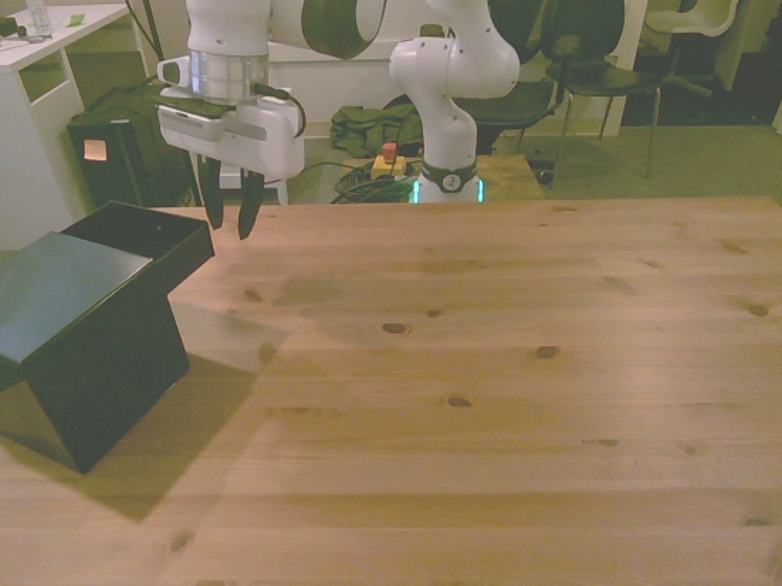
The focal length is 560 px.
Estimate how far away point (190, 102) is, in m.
0.64
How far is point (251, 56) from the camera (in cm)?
58.9
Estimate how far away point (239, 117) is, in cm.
61.4
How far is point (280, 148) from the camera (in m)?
0.60
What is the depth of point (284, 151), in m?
0.60
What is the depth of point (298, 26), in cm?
60.7
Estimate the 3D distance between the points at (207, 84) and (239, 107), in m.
0.04
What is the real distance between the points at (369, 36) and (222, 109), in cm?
18.1
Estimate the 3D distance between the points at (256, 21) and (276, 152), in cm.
13.5
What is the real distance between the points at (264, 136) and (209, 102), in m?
0.07
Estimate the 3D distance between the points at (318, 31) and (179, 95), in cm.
17.7
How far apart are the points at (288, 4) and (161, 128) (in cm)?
21.9
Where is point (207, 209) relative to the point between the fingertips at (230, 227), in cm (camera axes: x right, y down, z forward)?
-2.7, -2.3, -0.7
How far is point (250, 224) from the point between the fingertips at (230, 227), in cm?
3.9
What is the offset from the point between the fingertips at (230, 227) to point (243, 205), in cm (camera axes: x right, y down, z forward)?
2.5, -2.6, -4.1
